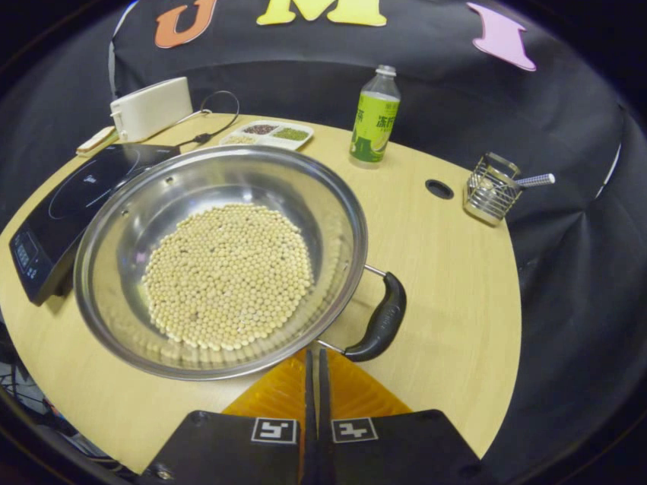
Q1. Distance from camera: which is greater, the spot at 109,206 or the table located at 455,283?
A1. the table located at 455,283

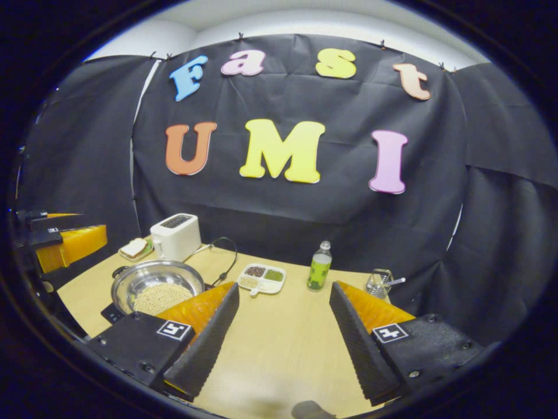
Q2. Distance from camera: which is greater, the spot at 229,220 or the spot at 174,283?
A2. the spot at 229,220

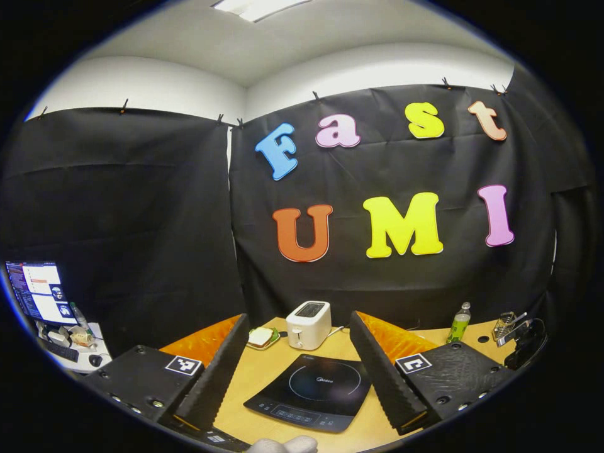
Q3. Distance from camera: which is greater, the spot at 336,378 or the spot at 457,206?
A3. the spot at 457,206

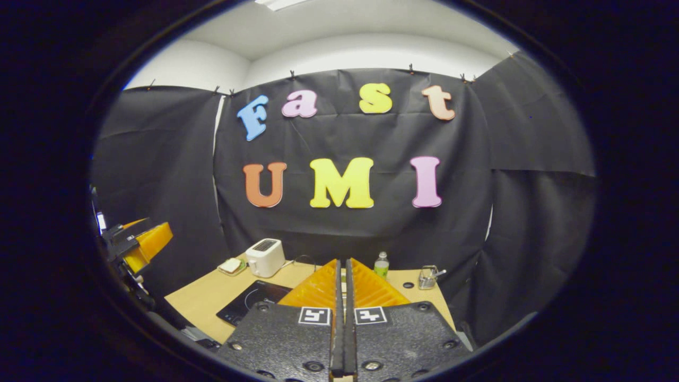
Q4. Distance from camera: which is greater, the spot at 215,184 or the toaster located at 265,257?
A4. the spot at 215,184

